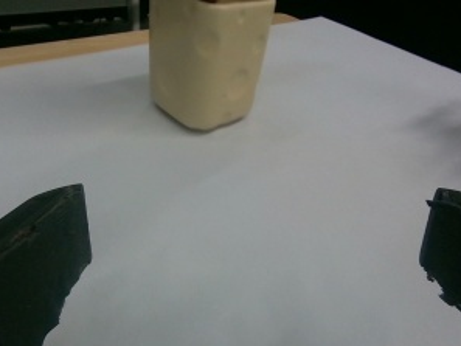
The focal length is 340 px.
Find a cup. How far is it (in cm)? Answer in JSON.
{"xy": [211, 58], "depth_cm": 26.1}
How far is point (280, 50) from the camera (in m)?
0.507
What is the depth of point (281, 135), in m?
0.333
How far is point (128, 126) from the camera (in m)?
0.306
